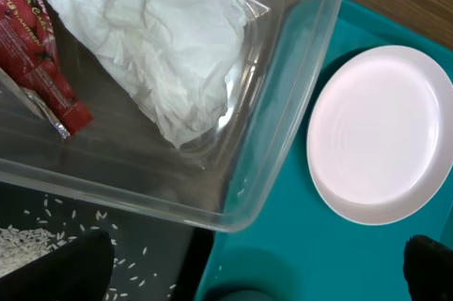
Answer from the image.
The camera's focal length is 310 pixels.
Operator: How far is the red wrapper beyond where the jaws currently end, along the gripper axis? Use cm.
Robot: 13.4
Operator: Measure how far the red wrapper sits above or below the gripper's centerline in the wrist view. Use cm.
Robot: up: 5.2
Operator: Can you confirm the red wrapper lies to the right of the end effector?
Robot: no
